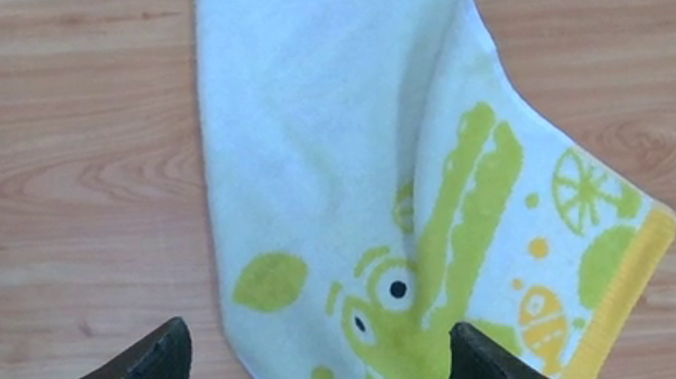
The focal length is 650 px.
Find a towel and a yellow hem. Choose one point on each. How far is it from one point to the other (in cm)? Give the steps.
Towel: pixel (396, 200), depth ≈ 34.9 cm
Yellow hem: pixel (655, 234), depth ≈ 36.3 cm
Gap across the image ≈ 15.0 cm
Depth gap = 36.3 - 34.9 = 1.4 cm
Straight-line distance = √(gap across the image² + depth gap²) = √(15.0² + 1.4²) = 15.1 cm
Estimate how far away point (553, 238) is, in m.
0.36
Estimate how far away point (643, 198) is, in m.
0.36
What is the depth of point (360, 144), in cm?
34.5
